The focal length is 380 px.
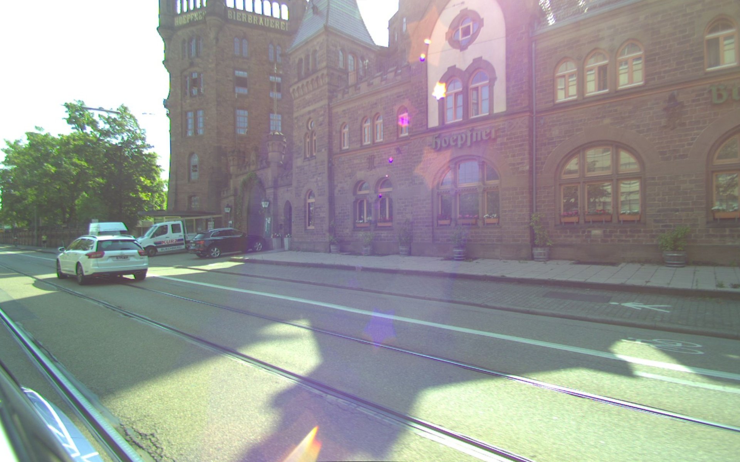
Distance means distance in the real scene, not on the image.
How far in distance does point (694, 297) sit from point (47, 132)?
6864 centimetres

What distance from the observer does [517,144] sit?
13.8 meters

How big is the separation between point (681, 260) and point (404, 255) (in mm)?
9380

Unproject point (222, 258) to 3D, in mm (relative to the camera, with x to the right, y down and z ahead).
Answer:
(-8169, 1607, 22209)

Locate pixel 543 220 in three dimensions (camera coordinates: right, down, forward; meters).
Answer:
(6.36, -0.32, 13.65)

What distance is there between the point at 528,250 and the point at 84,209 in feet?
171

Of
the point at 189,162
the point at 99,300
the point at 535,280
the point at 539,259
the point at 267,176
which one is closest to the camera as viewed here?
the point at 99,300

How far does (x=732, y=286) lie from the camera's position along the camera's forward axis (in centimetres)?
787

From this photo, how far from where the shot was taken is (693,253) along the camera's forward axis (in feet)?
35.8

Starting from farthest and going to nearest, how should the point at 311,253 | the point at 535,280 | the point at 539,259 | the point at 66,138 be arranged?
the point at 66,138
the point at 311,253
the point at 539,259
the point at 535,280

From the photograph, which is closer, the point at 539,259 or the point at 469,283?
the point at 469,283

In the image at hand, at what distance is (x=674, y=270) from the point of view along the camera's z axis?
1020 centimetres

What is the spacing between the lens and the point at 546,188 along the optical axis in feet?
44.6

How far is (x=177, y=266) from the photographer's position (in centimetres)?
1841

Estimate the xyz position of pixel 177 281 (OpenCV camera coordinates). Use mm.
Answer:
(-6052, 1639, 12442)

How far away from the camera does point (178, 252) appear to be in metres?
29.7

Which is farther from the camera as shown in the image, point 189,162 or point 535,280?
point 189,162

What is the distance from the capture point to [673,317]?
6617 mm

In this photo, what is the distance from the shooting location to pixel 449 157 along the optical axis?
1561cm

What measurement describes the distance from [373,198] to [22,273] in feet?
49.7

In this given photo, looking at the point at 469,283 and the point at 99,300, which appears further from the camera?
the point at 469,283

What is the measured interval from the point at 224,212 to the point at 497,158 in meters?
24.6

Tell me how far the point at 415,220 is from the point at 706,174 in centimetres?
957
